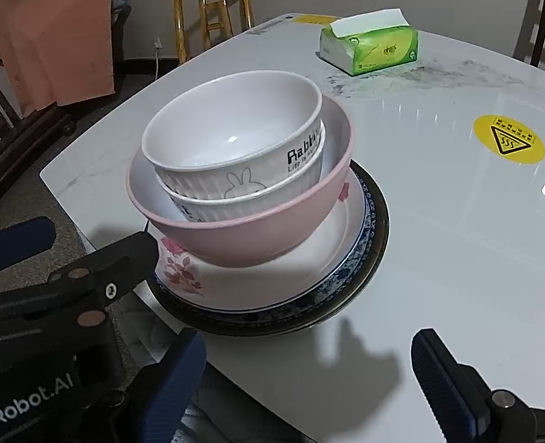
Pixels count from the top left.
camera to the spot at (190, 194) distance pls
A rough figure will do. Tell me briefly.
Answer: The spot at (190, 194) lies at roughly 180mm from the camera.
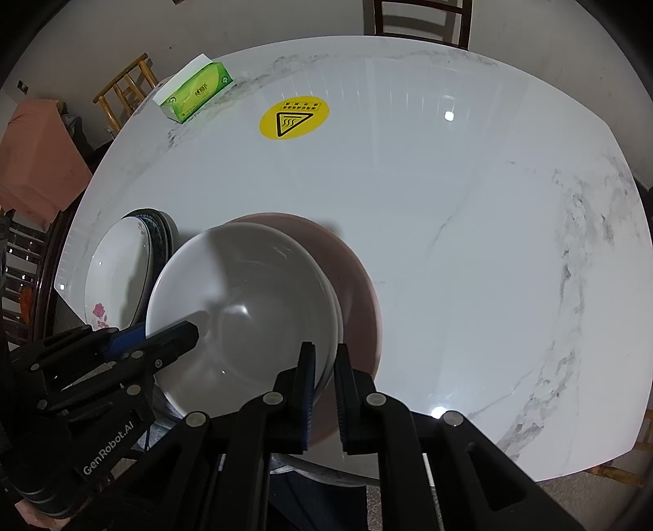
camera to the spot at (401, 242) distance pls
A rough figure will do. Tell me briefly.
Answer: The spot at (401, 242) lies at roughly 217mm from the camera.
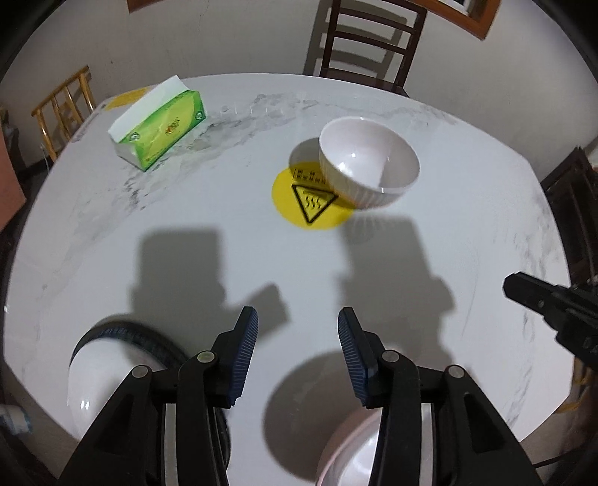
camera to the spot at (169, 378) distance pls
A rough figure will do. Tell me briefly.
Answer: The spot at (169, 378) lies at roughly 67mm from the camera.
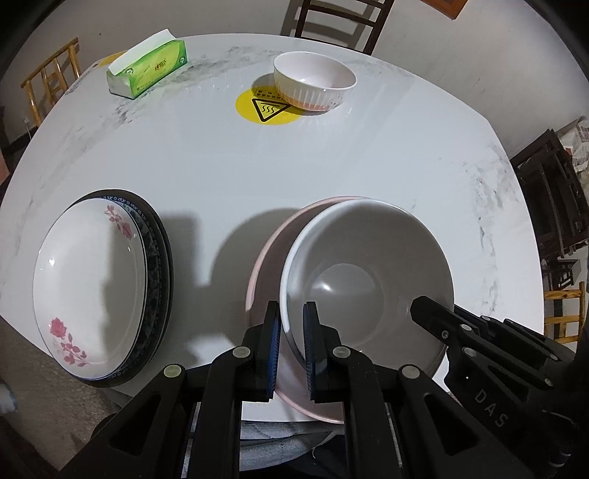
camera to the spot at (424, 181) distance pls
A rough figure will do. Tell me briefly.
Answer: The spot at (424, 181) lies at roughly 279mm from the camera.
